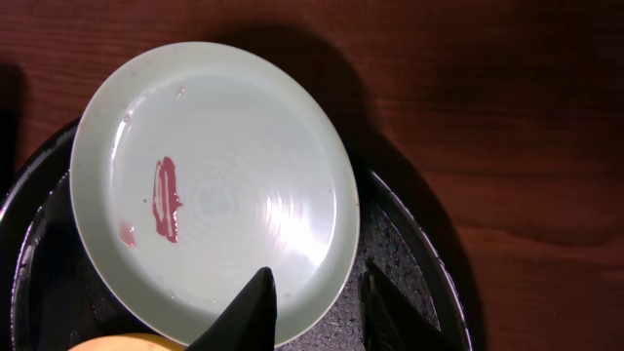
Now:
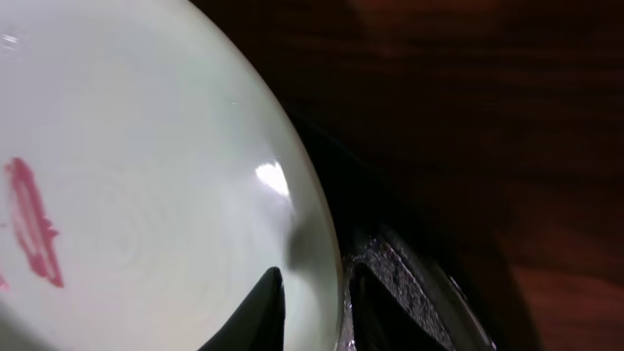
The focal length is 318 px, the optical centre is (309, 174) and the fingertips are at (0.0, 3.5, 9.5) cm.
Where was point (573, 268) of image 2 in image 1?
[488, 225]
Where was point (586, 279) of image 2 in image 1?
[495, 231]
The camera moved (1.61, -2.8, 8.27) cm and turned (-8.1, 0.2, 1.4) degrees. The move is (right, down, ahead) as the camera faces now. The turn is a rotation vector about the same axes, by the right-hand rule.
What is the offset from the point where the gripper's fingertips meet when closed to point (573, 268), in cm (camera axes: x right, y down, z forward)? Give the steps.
Match in image 1: (488, 225)
Lens distortion: small
Corrected for the turn = (488, 225) rotated by (8.1, -0.2, -1.4) degrees = (485, 175)
Disparity in y = 175 - 268 = -93 px
Pixels from centre = 175 - 174 = 1 px
Depth = (focal length × move down - pixels from centre × move ahead) / disparity = (318 × (-2.8) - 1 × 8.27) / (-93) = (-890.4 - 8.27) / (-93) = -898.67 / (-93) = 9.7 cm
Right of the camera ≈ 8.2 cm
Down from the camera ≈ 2.9 cm
Offset = (right, down, depth) - fingertips = (8.2, 2.9, 9.7) - (0.0, 3.5, 9.5) = (8.2, -0.6, 0.2) cm
Between the fingers? no
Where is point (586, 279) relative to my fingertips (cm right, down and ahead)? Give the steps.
Match in image 1: (495, 231)
Lens distortion: small
Corrected for the turn = (495, 231) rotated by (8.1, -0.2, -1.4) degrees = (492, 181)
Disparity in y = 181 - 279 = -98 px
Pixels from centre = 181 - 174 = 7 px
Depth = (focal length × move down - pixels from centre × move ahead) / disparity = (318 × (-2.8) - 7 × 8.27) / (-98) = (-890.4 - 57.89) / (-98) = -948.29 / (-98) = 9.7 cm
Right of the camera ≈ 8.6 cm
Down from the camera ≈ 3.2 cm
Offset = (right, down, depth) - fingertips = (8.6, 3.2, 9.7) - (0.0, 3.5, 9.5) = (8.6, -0.3, 0.2) cm
Between the fingers? no
